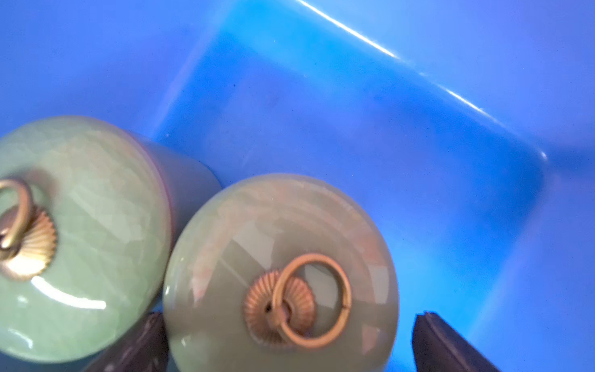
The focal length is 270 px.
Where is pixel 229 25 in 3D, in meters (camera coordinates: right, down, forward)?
(-0.048, -0.106, 0.187)

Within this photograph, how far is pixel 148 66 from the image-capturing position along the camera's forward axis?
176mm

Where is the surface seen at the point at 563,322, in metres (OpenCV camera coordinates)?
(0.126, 0.060, 0.131)

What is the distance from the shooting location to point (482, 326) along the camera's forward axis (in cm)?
16.6

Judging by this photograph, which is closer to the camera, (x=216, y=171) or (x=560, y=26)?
(x=560, y=26)

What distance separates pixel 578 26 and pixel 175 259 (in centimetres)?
18.5

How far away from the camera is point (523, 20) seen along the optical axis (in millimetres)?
124

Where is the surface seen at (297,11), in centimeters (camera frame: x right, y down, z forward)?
(0.0, -11.4, 18.5)

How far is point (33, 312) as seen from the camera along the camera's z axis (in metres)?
0.09

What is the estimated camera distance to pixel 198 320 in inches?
3.37

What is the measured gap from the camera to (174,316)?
0.288 ft

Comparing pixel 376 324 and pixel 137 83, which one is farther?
pixel 137 83

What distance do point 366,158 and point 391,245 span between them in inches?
2.18

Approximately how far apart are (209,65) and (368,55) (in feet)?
0.36

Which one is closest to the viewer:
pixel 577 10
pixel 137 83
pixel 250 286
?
pixel 250 286

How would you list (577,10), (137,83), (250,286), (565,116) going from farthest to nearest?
(137,83)
(565,116)
(577,10)
(250,286)

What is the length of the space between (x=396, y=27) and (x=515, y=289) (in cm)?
16.1

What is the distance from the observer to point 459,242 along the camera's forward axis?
177mm

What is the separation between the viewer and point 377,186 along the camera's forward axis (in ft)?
0.59

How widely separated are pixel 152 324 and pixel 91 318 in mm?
25

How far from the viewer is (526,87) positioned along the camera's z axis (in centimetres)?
14.9

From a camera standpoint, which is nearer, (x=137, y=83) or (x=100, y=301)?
(x=100, y=301)

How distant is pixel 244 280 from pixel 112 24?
0.15 metres
